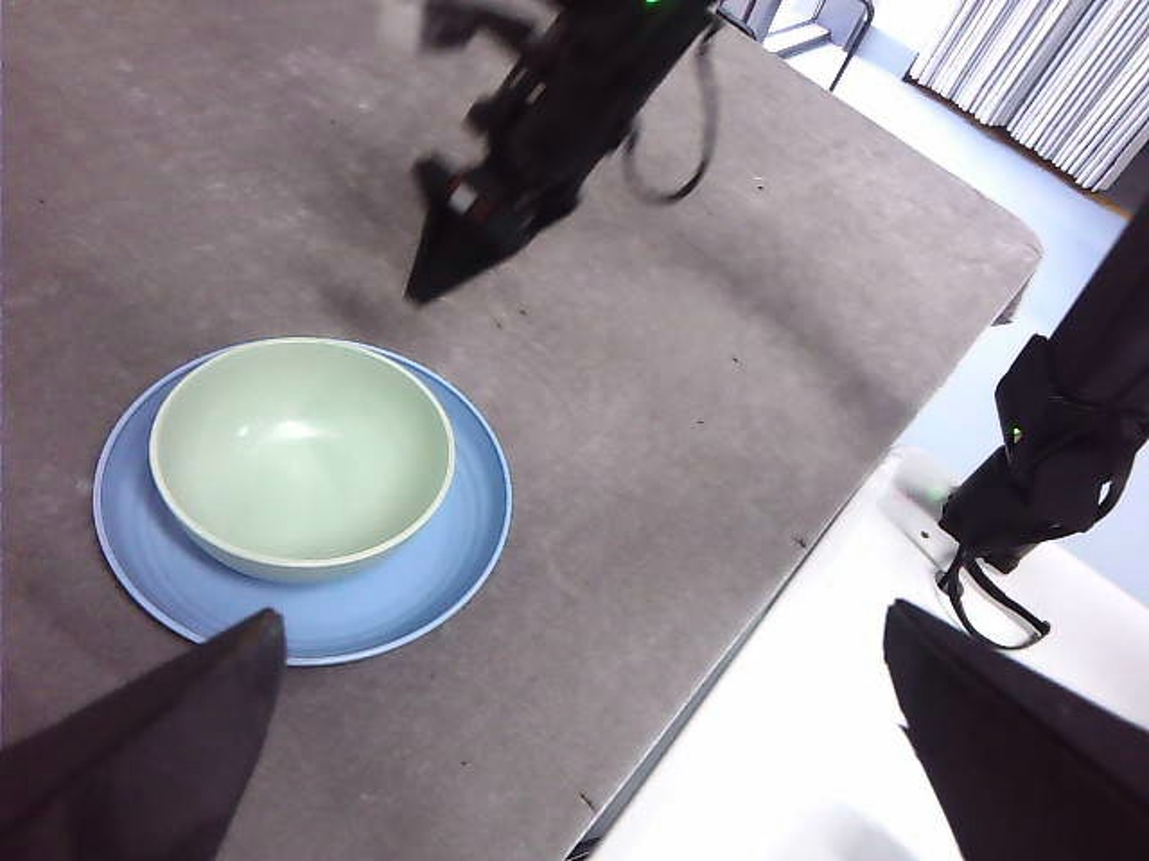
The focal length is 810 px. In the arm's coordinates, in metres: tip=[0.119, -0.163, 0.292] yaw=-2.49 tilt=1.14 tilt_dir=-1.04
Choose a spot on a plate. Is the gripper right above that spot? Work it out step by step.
Plate: at (456, 556)
Where the gripper would land: below the image
Gap right in the image ≈ -0.008 m
Gap up in the image ≈ 0.189 m
Image right, in the arm's axes = (cos(yaw), sin(yaw)) = (cos(-2.49), sin(-2.49)) = (-0.795, -0.606)
Image up, in the arm's axes = (-sin(yaw), cos(yaw)) = (0.606, -0.795)
Move = gap right × image right + gap up × image up = -0.008 × (-0.795, -0.606) + 0.189 × (0.606, -0.795) = (0.121, -0.145) m
Target = tip + move = (0.119, -0.163) + (0.121, -0.145) = (0.240, -0.308) m
Distance to move = √(0.121² + (-0.145)²) = 0.189 m
Lined up (within 0.02 m)? 0.189 ≥ 0.02, so no
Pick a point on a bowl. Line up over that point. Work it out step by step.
Bowl: at (297, 451)
Where the gripper would land: below the image
Gap right in the image ≈ -0.101 m
Gap up in the image ≈ 0.237 m
Image right, in the arm's axes = (cos(yaw), sin(yaw)) = (cos(-2.49), sin(-2.49)) = (-0.795, -0.606)
Image up, in the arm's axes = (-sin(yaw), cos(yaw)) = (0.606, -0.795)
Move = gap right × image right + gap up × image up = -0.101 × (-0.795, -0.606) + 0.237 × (0.606, -0.795) = (0.224, -0.127) m
Target = tip + move = (0.119, -0.163) + (0.224, -0.127) = (0.343, -0.290) m
Distance to move = √(0.224² + (-0.127)²) = 0.257 m
Lined up before moving (within 0.02 m)? 0.257 ≥ 0.02, so no
